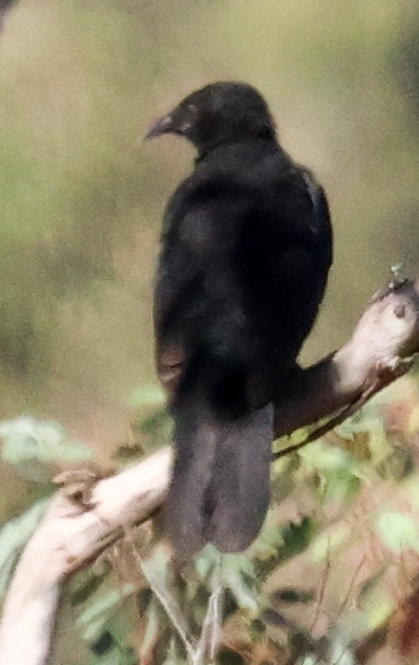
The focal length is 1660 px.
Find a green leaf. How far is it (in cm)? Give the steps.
Location: (102, 610)
Endpoints: (83, 637), (129, 582)
Size in pixels = √((129 − 83)² + (637 − 582)²) = 72 px
Physical size ≈ 6.2 cm
Depth = focal length × physical size / size in pixels = 1660 × 6.2 / 72 = 142.9 cm
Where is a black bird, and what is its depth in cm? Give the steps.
Location: (232, 308)
Endpoints: (219, 548), (248, 85)
Size in pixels = √((248 − 219)² + (548 − 85)²) = 464 px
Physical size ≈ 37.4 cm
Depth = focal length × physical size / size in pixels = 1660 × 37.4 / 464 = 133.8 cm
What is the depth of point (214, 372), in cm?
131.3
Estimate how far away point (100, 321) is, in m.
1.45
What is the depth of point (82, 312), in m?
1.45
